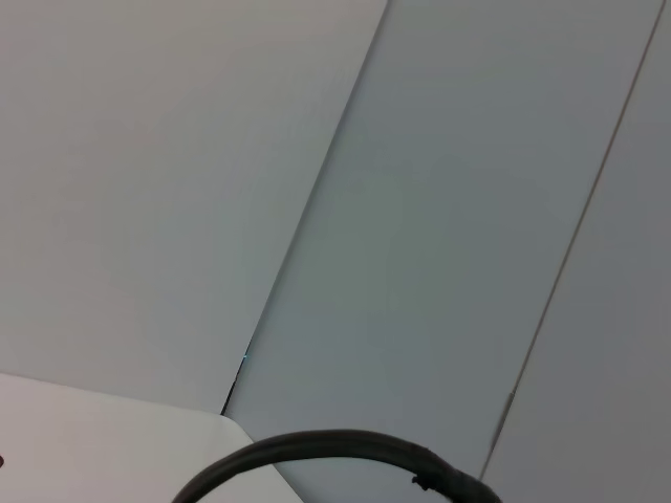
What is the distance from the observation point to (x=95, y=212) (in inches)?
27.10

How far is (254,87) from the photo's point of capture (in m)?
0.741

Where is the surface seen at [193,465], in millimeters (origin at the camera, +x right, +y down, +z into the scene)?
(-150, 215, 646)

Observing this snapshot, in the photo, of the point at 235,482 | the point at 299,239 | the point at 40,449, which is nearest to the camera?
the point at 40,449

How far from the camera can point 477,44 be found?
662 mm

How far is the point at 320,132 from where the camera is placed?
2.618 feet

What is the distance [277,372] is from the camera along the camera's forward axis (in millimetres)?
778

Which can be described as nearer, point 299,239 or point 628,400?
point 628,400

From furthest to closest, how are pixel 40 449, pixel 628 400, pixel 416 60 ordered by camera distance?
pixel 416 60
pixel 40 449
pixel 628 400

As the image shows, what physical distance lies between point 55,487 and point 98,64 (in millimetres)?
405

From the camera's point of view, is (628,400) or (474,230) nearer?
(628,400)

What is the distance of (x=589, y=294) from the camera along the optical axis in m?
0.501

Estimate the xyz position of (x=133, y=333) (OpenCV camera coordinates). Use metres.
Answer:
(-0.243, 0.094, 0.744)

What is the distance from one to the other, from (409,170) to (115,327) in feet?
1.240

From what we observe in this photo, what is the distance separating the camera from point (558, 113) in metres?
0.567

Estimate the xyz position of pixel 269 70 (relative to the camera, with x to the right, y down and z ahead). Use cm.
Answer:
(-8.5, -21.4, 74.6)

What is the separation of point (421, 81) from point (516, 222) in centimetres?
22.7

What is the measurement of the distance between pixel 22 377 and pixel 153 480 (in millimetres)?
217

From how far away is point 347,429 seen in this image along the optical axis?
2.145ft

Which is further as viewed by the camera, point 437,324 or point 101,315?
point 101,315

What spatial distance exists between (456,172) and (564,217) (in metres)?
0.135

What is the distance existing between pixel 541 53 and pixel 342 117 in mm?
284

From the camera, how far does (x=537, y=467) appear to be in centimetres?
49.6
